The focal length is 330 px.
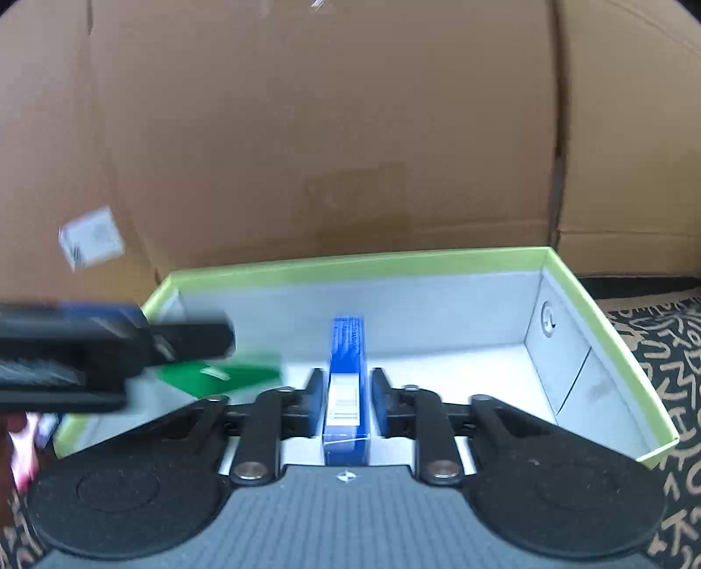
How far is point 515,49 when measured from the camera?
15.0 cm

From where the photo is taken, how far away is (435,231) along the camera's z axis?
231 millimetres

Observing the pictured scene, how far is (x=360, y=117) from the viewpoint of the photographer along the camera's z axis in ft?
0.598

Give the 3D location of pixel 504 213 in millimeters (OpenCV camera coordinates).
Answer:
(119, -65, 223)

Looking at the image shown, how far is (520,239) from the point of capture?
0.775 feet

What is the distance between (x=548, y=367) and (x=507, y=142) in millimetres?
162

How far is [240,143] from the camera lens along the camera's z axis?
0.186m

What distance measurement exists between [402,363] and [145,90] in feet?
0.903

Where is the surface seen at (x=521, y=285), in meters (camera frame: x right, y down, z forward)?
(0.121, -0.009, 0.207)

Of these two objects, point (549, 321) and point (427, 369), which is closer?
point (549, 321)

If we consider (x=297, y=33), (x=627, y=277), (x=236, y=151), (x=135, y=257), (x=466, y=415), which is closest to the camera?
(x=466, y=415)

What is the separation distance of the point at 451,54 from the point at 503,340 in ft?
0.695

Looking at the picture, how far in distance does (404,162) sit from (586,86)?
166 mm

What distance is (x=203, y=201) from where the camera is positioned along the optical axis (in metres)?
0.206

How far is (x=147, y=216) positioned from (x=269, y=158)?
0.105 m

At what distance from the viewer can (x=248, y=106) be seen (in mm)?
172

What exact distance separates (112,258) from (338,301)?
197 millimetres

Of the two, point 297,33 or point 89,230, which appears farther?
point 89,230

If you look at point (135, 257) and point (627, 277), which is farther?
point (627, 277)

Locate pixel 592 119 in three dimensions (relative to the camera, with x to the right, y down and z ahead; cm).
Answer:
(19.0, -13.9, 17.1)

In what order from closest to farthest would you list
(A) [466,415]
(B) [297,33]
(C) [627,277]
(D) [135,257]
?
(A) [466,415], (B) [297,33], (D) [135,257], (C) [627,277]

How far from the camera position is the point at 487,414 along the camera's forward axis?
0.077m

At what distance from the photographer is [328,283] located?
0.696 feet
